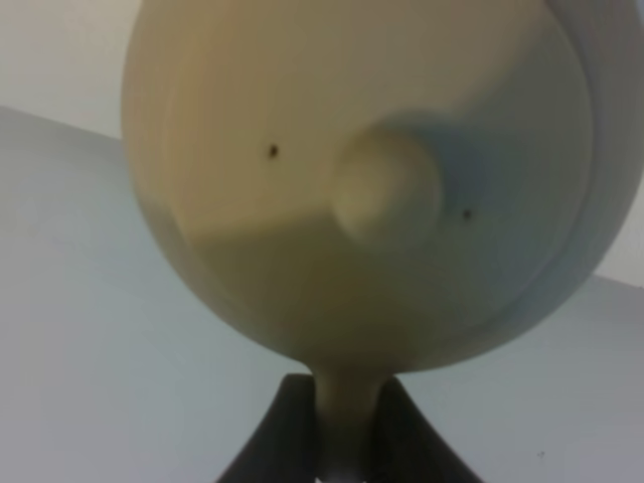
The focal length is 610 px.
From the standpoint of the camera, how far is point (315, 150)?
3.65 inches

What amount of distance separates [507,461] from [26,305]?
33.7 centimetres

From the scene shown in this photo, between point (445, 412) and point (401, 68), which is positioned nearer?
point (401, 68)

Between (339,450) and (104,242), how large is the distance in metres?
0.38

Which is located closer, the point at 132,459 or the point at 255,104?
the point at 255,104

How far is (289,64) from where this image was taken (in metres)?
0.09

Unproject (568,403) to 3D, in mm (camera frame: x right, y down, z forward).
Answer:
(146, 97, 366)

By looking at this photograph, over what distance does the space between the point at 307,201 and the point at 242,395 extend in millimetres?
333

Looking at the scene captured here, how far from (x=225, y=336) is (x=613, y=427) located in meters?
0.25

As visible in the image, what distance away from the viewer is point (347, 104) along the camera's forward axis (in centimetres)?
9.1

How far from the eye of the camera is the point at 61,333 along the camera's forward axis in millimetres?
428

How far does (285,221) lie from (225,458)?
1.102ft

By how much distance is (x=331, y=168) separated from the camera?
9.3 cm

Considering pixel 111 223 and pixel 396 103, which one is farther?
pixel 111 223

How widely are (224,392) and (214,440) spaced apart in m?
0.03

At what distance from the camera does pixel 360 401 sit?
10.4cm

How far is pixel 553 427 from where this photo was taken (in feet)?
1.19

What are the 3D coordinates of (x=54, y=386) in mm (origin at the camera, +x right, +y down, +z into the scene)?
(-180, 100, 418)

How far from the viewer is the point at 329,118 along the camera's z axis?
0.09 metres

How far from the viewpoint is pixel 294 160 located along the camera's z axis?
0.09 metres

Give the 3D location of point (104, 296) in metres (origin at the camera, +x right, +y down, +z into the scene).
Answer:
(-0.153, 0.040, 0.432)
